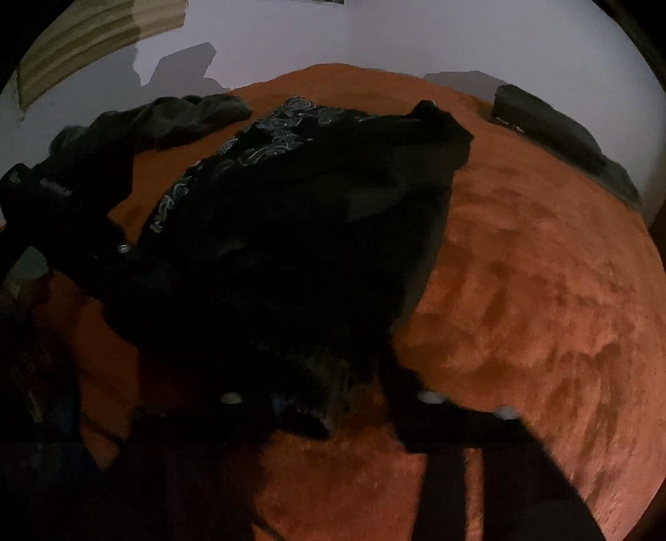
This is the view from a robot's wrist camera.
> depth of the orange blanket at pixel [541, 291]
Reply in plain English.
Looking through the camera, the orange blanket at pixel [541, 291] is about 0.154 metres away.
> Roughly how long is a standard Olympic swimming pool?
An Olympic swimming pool is 50 metres long.
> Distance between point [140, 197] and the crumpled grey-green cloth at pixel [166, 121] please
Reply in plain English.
In the real scene, point [140, 197] and the crumpled grey-green cloth at pixel [166, 121] are separated by 0.194 metres, point to point.
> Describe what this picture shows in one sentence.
A dimly lit view of an orange, bed-like surface with dark cloth items lying on it against pale walls, with dark gripper parts in the foreground.
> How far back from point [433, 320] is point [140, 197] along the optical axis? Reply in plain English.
The camera's distance to point [140, 197] is greater than its distance to point [433, 320] by 0.093 metres.
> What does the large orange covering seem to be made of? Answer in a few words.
Soft, plush-looking fabric
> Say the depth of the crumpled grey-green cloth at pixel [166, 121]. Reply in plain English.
Seen from the camera, the crumpled grey-green cloth at pixel [166, 121] lies at a depth of 0.309 metres.
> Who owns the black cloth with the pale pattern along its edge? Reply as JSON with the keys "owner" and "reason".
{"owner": null, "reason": "The photo can't show who owns the cloth."}
